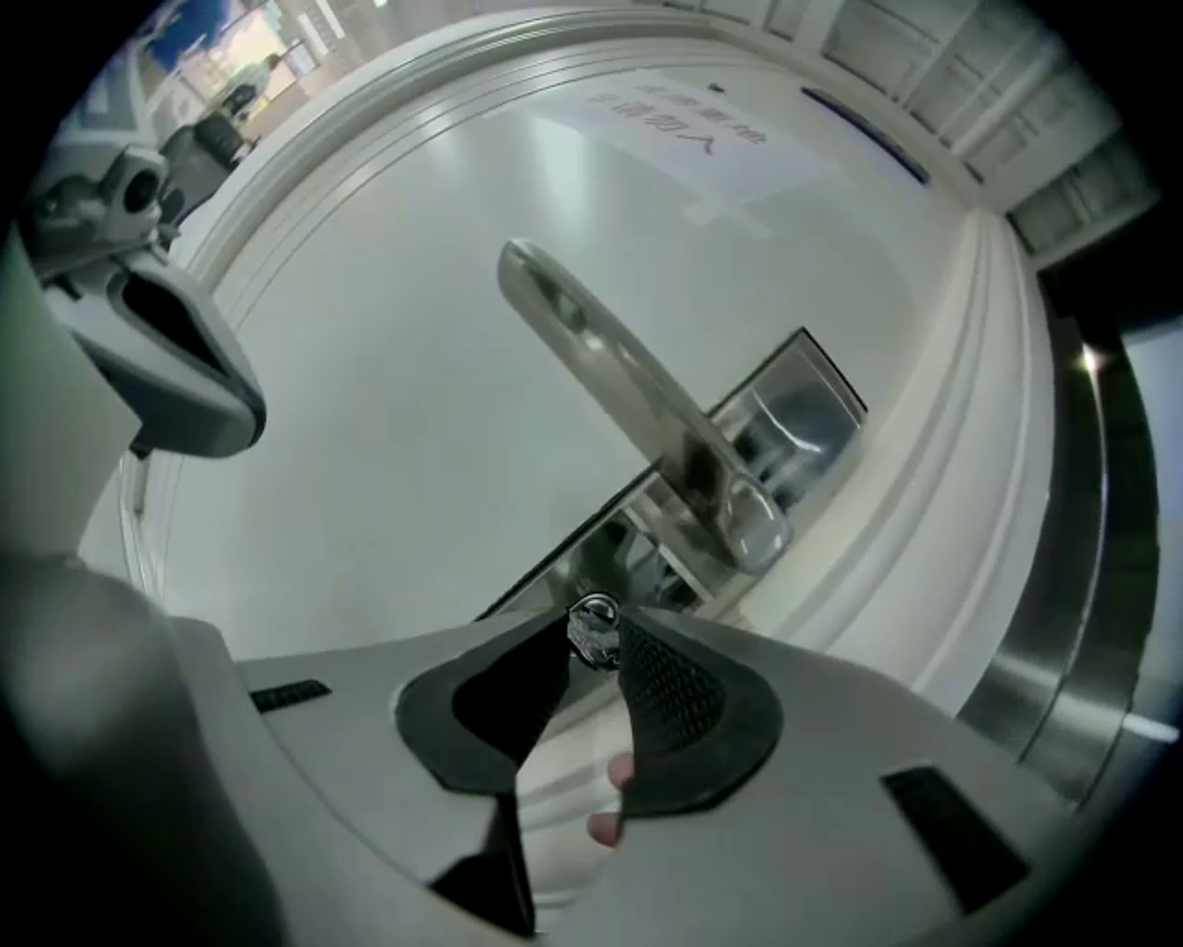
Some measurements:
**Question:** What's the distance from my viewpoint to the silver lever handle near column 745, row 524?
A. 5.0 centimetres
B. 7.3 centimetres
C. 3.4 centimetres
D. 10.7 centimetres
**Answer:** B. 7.3 centimetres

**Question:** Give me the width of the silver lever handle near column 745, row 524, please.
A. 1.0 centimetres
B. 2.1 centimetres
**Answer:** B. 2.1 centimetres

